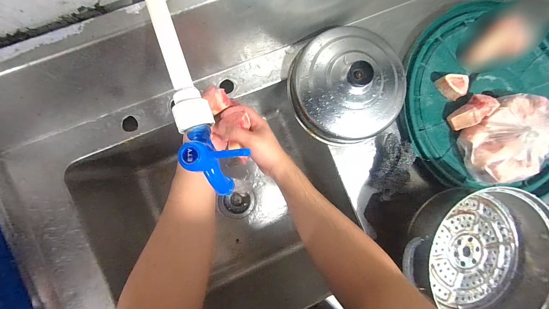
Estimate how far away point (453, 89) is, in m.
0.475
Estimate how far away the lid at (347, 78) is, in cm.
45.2
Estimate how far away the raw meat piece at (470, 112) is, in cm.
48.0
